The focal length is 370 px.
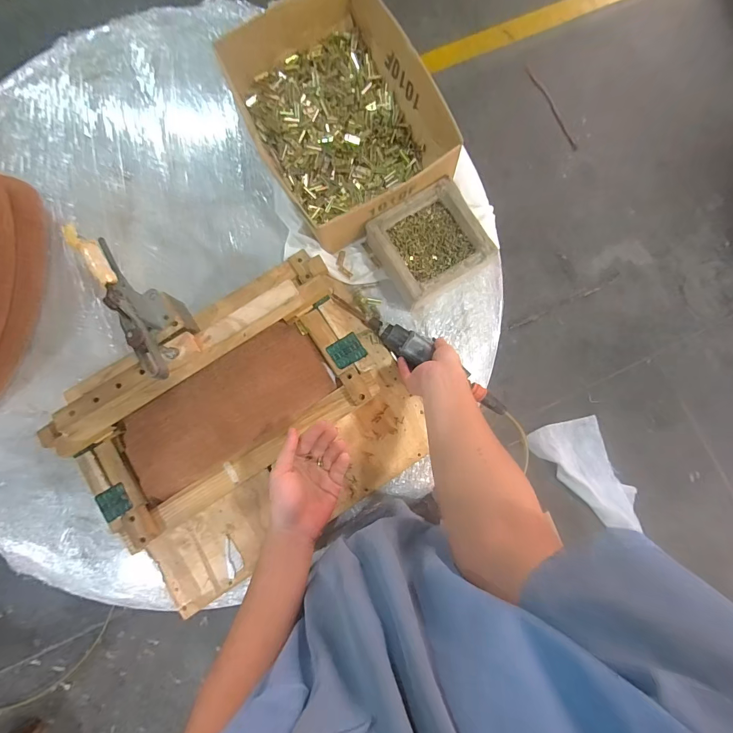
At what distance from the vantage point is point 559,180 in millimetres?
1444

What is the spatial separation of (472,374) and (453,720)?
21.56 inches

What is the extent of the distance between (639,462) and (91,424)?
1819 mm

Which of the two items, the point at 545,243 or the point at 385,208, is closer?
the point at 385,208

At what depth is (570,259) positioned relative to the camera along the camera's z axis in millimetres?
1473

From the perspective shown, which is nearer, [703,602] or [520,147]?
[703,602]

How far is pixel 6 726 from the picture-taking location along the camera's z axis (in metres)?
1.37

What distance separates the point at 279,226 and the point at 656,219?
5.429ft

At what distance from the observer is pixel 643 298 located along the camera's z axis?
145.3 cm

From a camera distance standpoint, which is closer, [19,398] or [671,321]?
[19,398]

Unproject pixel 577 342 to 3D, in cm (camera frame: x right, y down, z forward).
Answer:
(81.5, -9.3, 142.2)

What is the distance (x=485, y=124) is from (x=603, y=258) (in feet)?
2.35

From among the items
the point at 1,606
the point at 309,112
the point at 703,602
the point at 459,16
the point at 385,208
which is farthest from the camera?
the point at 459,16

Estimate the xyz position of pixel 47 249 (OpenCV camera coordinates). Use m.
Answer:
(-0.606, -0.221, 0.697)

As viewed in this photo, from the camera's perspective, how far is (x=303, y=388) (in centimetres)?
61.2

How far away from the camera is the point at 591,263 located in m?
1.47

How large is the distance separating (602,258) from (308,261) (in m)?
1.36

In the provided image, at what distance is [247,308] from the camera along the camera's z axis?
1.857 feet

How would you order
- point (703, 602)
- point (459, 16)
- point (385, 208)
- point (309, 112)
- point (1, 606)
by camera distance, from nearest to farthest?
point (703, 602)
point (385, 208)
point (309, 112)
point (1, 606)
point (459, 16)

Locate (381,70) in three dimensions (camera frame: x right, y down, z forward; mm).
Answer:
(29, -555, 690)

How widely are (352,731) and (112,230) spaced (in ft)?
2.71

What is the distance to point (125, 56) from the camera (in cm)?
75.2

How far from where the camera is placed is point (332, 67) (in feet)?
2.25
